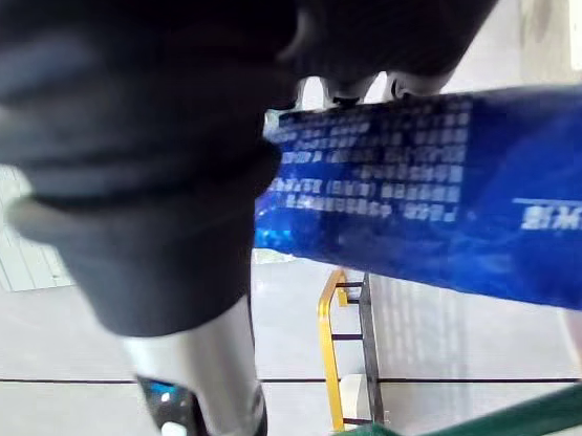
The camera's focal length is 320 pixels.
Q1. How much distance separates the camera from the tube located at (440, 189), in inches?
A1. 3.2 inches

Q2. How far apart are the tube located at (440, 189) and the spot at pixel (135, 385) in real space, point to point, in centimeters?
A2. 59.4 centimeters

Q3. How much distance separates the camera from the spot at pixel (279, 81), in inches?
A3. 2.3 inches

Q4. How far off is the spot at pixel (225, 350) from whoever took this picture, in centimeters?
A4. 7.1 centimeters

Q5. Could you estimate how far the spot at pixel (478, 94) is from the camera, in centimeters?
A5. 8.2 centimeters

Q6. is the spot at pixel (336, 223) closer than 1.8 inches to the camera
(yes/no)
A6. no

